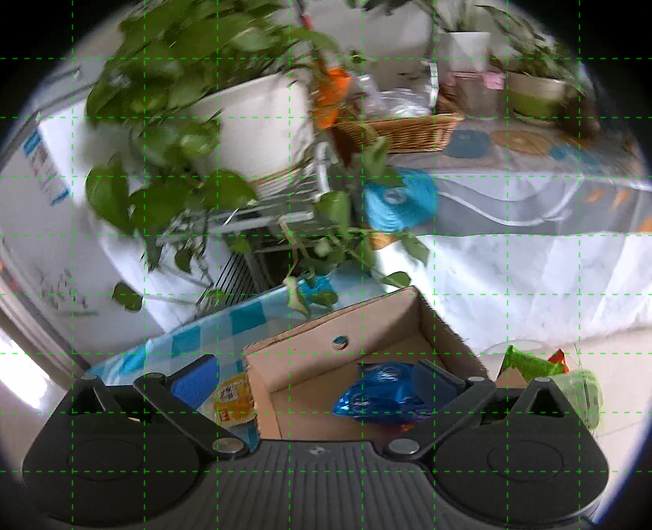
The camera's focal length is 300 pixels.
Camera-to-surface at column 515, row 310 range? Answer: About 47.9 centimeters.
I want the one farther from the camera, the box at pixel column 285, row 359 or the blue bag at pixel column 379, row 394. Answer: The box is deeper.
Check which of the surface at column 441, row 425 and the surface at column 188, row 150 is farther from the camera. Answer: The more distant is the surface at column 188, row 150.
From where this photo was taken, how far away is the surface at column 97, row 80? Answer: 29.1 centimeters from the camera.
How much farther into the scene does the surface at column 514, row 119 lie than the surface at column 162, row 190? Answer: That's about 22.5 centimeters.
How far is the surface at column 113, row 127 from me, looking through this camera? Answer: Looks like 34.0 centimeters.
